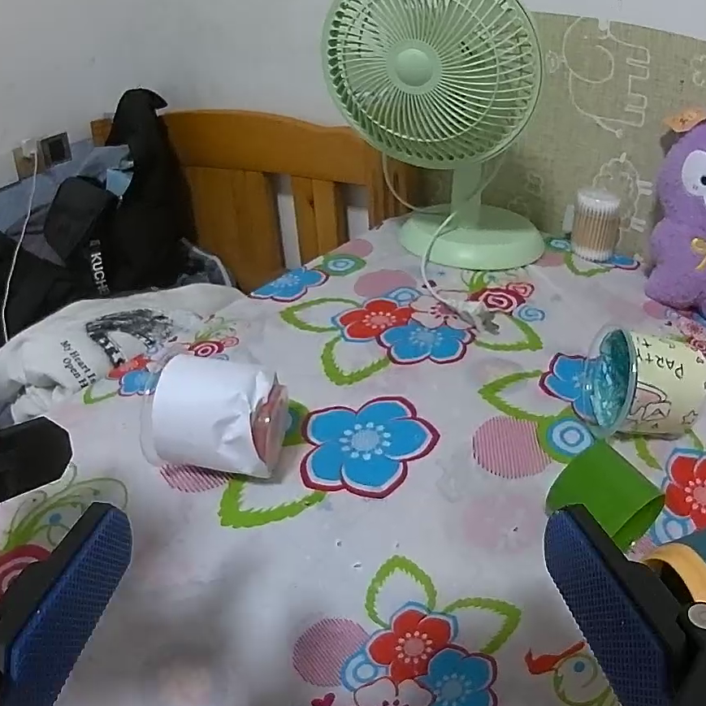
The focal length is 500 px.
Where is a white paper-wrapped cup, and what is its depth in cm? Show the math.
Position in the image: (215, 424)
Endpoints: (208, 470), (224, 359)
Apparent size = √((224 − 208)² + (470 − 359)²) = 112 px
Real size ≈ 6.5 cm
Depth = focal length × real size / apparent size = 500 × 6.5 / 112 = 29.0 cm
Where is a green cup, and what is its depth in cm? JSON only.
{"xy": [605, 497], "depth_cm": 21.1}
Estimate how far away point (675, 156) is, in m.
0.395
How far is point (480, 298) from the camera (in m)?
0.463
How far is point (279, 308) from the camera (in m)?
0.467
